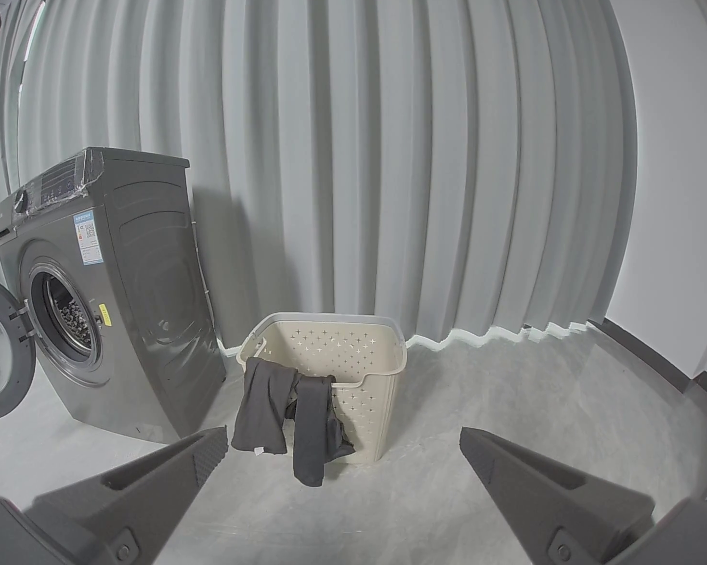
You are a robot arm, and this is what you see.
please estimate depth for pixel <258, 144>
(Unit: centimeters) I'd estimate 82.9 centimetres.
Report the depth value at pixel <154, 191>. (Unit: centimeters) 52.7 centimetres, roughly.
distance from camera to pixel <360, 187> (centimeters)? 89.9 centimetres from the camera.
